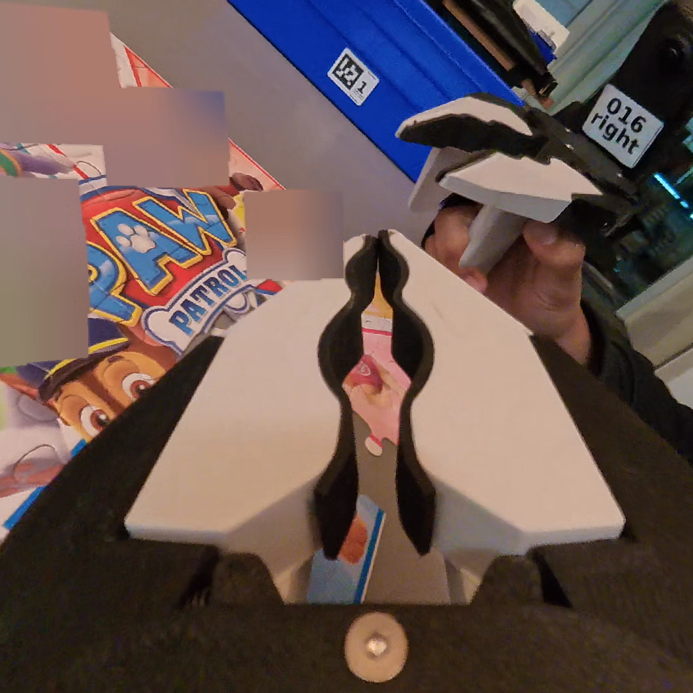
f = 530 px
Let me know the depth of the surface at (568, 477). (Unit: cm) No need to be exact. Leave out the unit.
7
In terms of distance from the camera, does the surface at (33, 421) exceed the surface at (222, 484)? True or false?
true
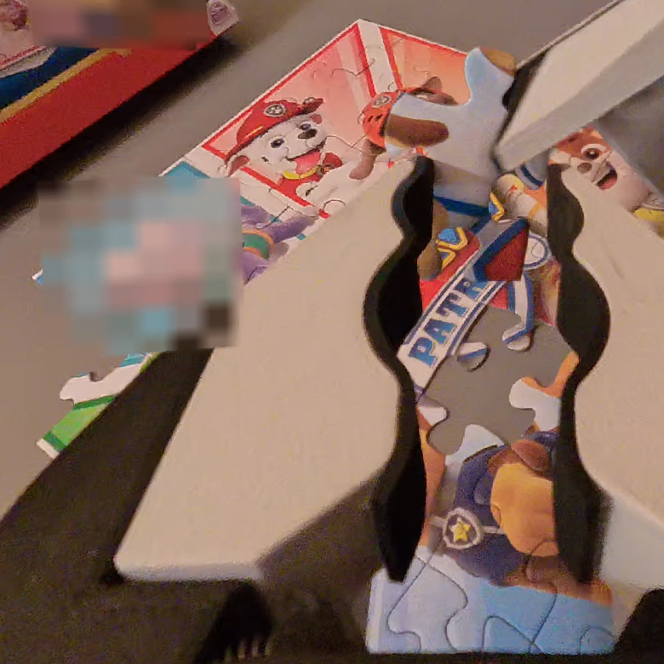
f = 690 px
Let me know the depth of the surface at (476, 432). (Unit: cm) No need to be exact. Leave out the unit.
21
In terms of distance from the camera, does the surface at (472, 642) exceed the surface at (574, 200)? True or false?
true
